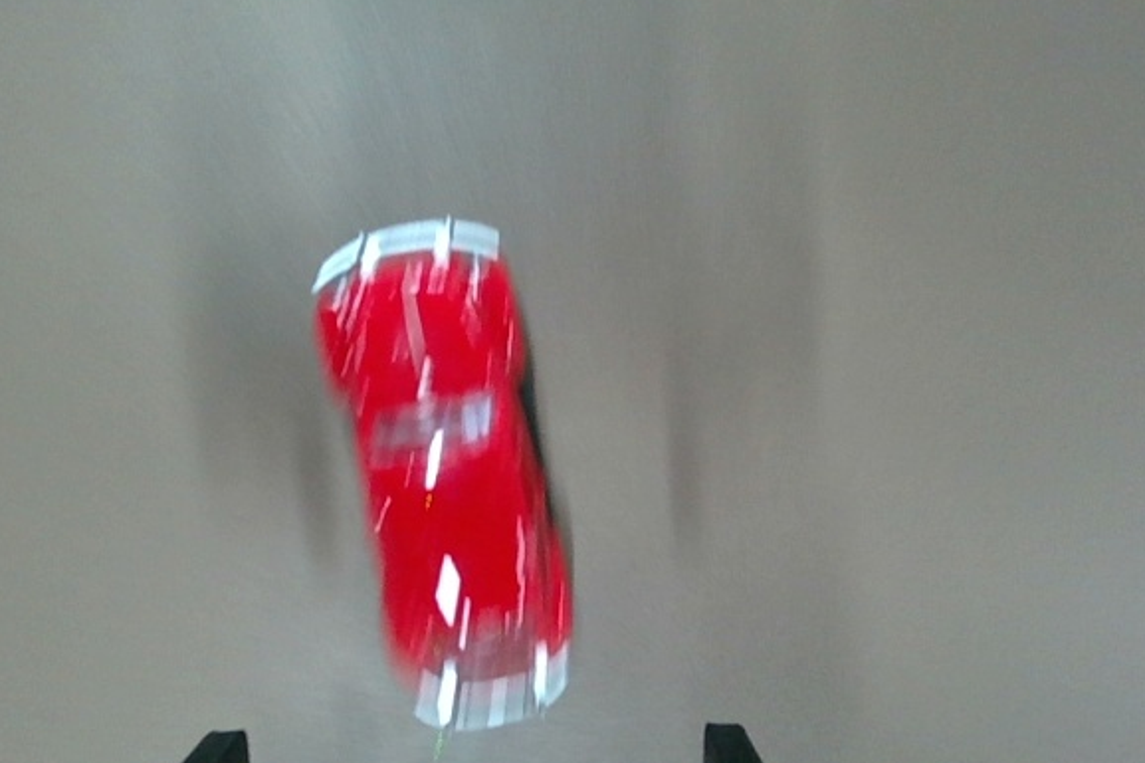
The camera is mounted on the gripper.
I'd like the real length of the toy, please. 13.3 centimeters
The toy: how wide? 4.7 centimeters
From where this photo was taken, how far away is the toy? 17.3 centimeters
